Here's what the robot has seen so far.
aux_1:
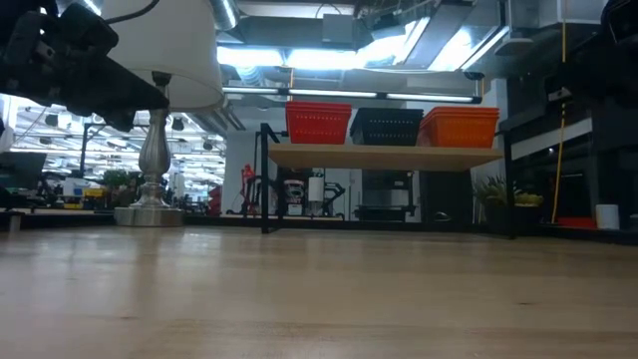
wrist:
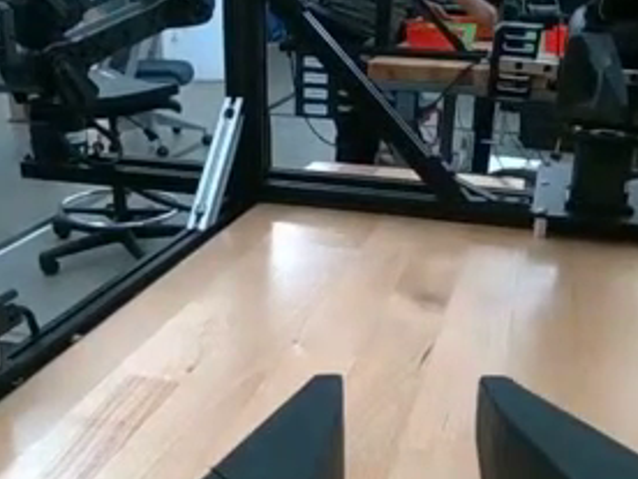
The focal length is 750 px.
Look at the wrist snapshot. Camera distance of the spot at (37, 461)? 15.1 inches
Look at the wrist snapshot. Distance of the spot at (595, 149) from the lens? 28.0 inches
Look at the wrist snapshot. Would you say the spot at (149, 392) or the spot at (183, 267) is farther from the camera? the spot at (183, 267)
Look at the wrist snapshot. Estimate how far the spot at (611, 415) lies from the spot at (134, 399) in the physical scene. 11.1 inches
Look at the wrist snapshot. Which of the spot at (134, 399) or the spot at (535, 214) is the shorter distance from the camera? the spot at (134, 399)
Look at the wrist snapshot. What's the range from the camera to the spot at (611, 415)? 16.7 inches
